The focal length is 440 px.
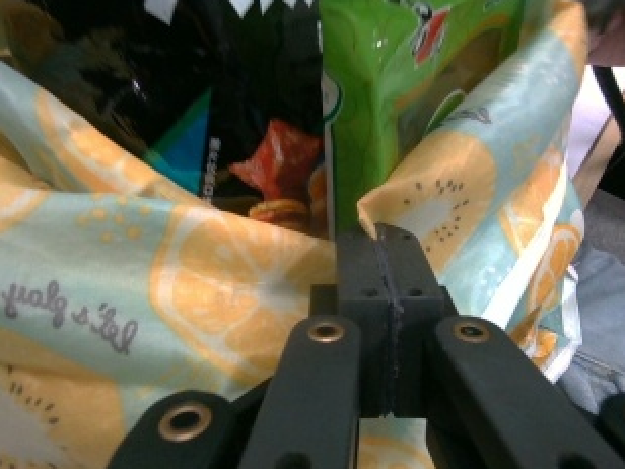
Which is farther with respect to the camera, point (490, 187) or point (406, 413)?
point (490, 187)

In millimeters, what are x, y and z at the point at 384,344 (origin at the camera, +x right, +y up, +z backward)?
(13, -19, -78)

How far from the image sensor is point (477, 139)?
0.364 feet

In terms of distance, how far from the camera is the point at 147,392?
9.0 cm

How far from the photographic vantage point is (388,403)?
0.081 meters

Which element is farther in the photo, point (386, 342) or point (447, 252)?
point (447, 252)

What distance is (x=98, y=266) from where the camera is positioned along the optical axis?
0.289ft

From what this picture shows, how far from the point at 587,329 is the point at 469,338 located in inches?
13.44

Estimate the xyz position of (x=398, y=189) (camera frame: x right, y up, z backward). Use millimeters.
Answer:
(20, 10, -102)

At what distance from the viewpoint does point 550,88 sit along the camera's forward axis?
5.33 inches

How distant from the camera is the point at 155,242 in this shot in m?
0.089

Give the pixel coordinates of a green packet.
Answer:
(408, 82)

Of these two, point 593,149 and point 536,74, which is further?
point 593,149

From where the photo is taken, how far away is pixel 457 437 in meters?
0.069

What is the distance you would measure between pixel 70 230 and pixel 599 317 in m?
0.393

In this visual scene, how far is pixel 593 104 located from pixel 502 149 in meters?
0.366

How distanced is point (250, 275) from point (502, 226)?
0.088 metres

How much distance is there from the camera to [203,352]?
0.088m
